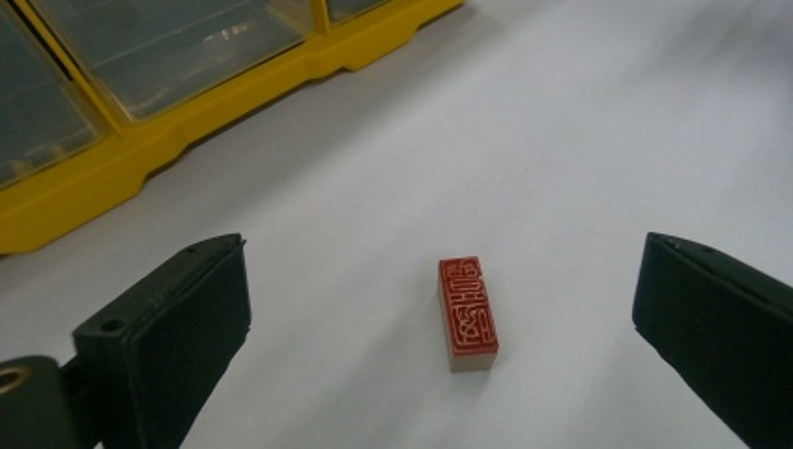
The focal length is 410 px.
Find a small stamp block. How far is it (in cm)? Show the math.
Location: (470, 326)
Endpoints: (460, 259), (476, 369)
Apparent size = √((476 - 460)² + (369 - 259)²) = 111 px
True size ≈ 3.9 cm
Distance = focal length · true size / apparent size = 410 · 3.9 / 111 = 14.4 cm
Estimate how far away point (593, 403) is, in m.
0.141
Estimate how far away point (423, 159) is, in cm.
21.0
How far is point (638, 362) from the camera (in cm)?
14.9
